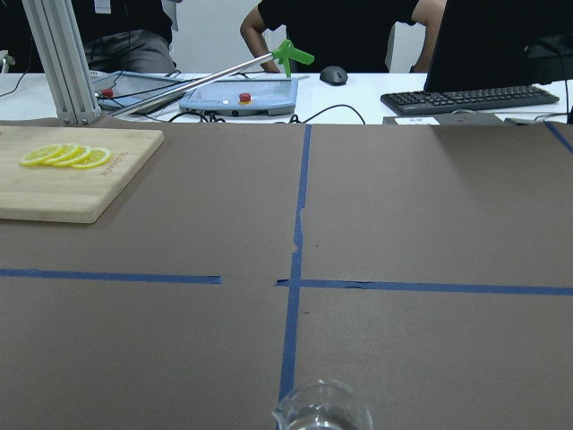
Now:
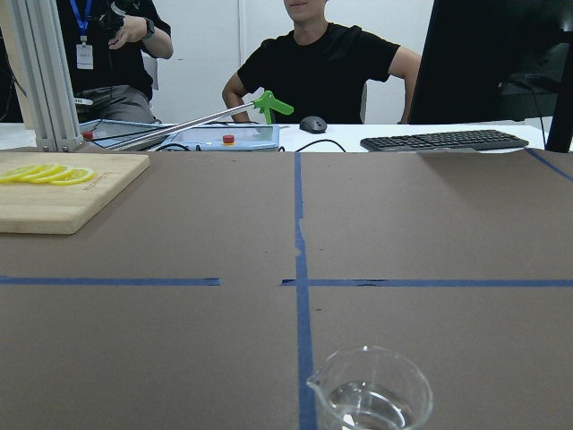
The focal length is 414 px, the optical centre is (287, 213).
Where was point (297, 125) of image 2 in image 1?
[318, 75]
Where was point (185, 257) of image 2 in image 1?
[192, 251]
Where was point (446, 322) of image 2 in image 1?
[420, 330]
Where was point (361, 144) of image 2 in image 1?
[381, 100]
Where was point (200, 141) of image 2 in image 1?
[218, 99]
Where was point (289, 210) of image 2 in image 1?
[293, 197]
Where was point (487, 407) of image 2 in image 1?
[439, 418]
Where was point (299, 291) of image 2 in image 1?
[291, 292]
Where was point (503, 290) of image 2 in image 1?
[481, 297]
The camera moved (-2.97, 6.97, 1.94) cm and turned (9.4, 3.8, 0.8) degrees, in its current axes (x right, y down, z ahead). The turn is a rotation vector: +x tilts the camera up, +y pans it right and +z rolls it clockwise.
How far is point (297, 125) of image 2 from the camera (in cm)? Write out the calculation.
Same point in image 1: (318, 75)
Lens distortion: small
With the camera's turn undone = (318, 75) rotated by (-9.4, -3.8, -0.8) degrees = (288, 147)
Shift in y = 147 - 125 = 22 px
Pixels from centre = 147 - 213 = -66 px
Depth = (focal length * move down - pixels from centre * move ahead) / shift = (414 * 6.97 - (-66) * 1.94) / 22 = (2885.58 - (-128.04)) / 22 = 3013.62 / 22 = 137.0 cm
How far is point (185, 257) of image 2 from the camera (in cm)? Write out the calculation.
Same point in image 1: (192, 251)
Lens distortion: small
With the camera's turn undone = (192, 251) rotated by (-9.4, -3.8, -0.8) degrees = (160, 324)
Shift in y = 324 - 257 = 67 px
Pixels from centre = 324 - 213 = 111 px
Depth = (focal length * move down - pixels from centre * move ahead) / shift = (414 * 6.97 - 111 * 1.94) / 67 = (2885.58 - 215.34) / 67 = 2670.24 / 67 = 39.9 cm
